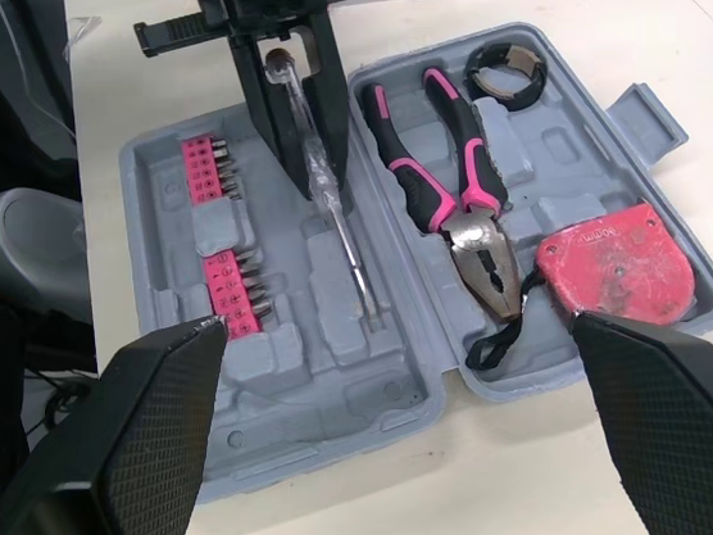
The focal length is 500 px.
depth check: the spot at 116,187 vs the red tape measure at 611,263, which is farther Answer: The spot at 116,187 lies farther out.
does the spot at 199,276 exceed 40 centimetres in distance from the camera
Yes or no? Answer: No
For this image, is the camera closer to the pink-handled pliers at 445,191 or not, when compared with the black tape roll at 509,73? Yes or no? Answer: Yes
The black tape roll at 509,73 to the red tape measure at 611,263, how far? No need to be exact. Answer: About 14 centimetres.
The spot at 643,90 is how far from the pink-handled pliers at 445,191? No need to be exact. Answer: Roughly 11 centimetres in a straight line.
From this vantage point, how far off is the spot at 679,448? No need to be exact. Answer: It's roughly 7 centimetres from the lens.
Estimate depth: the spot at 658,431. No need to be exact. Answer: Looks like 7 centimetres.
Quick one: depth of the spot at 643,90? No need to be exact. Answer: 24 centimetres from the camera.
